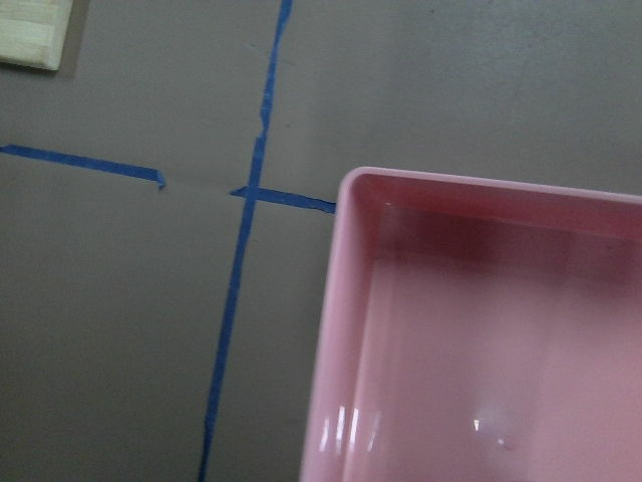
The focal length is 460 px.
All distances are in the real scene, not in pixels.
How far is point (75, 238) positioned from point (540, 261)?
15.55 inches

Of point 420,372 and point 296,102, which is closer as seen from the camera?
point 420,372

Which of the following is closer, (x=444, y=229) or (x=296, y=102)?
(x=444, y=229)

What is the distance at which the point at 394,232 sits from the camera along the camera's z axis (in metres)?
0.355

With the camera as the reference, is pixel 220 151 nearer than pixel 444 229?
No

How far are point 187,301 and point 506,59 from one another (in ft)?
1.040

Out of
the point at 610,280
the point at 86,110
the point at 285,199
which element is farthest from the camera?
the point at 86,110

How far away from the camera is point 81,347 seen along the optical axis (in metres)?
0.422

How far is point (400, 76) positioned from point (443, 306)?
0.179 metres

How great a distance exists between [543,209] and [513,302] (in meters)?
0.080

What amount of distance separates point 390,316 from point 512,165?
143 millimetres

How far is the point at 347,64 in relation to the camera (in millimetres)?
370

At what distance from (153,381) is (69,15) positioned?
0.340m

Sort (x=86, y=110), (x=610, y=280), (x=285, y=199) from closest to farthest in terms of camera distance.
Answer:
(x=610, y=280) < (x=285, y=199) < (x=86, y=110)

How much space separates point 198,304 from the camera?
394 millimetres

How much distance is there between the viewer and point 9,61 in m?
0.437

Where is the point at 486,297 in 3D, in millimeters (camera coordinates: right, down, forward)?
(119, 42, 339)

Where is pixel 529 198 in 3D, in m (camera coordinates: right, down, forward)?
(0.118, -0.023, 0.264)

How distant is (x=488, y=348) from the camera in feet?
1.107

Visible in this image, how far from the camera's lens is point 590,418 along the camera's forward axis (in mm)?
320

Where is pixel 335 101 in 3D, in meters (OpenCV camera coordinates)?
(0.011, -0.110, 0.371)

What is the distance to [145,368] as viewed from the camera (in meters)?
0.405

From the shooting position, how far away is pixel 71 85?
43.2cm
